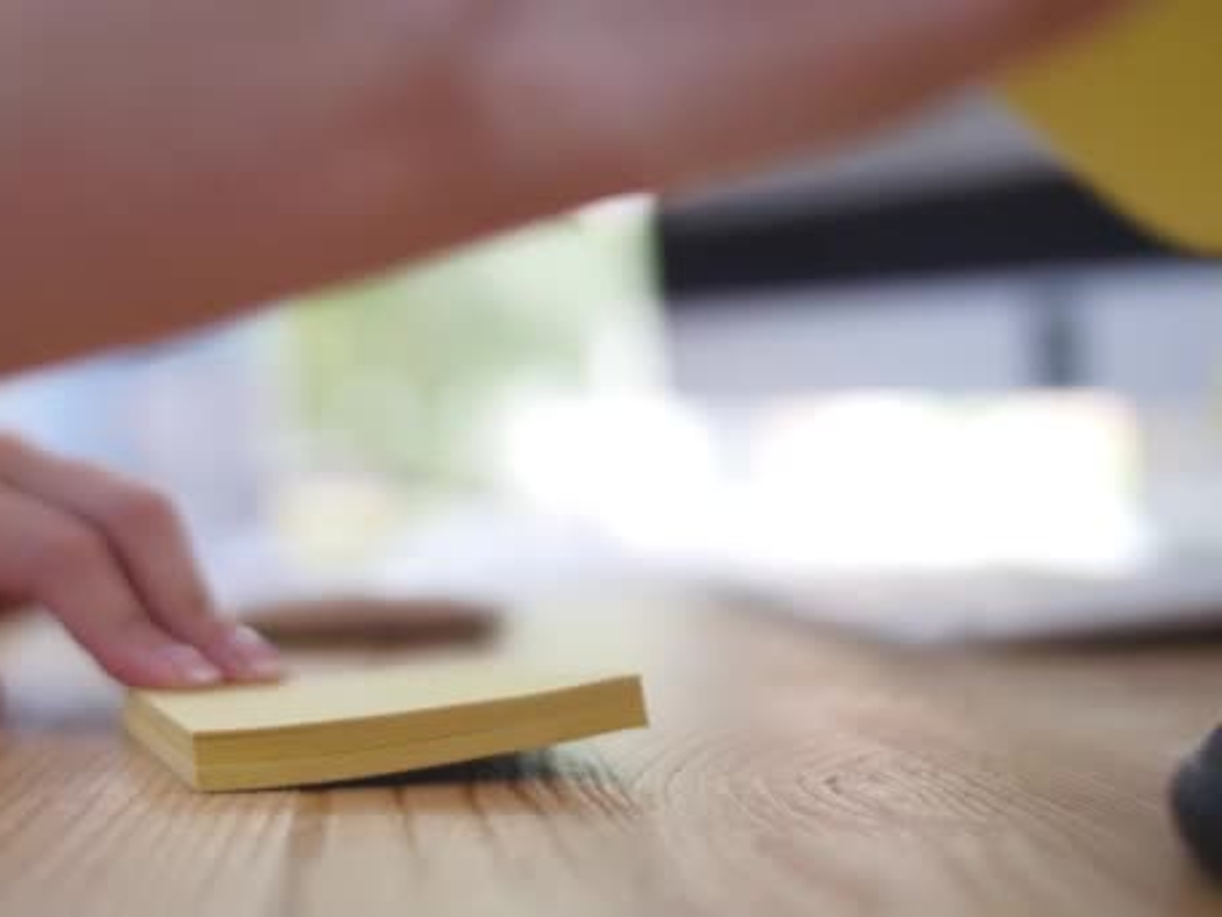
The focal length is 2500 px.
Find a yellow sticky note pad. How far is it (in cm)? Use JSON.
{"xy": [376, 719], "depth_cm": 40.4}
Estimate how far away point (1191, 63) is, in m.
0.424
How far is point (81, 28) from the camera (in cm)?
36.6
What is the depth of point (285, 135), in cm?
36.7
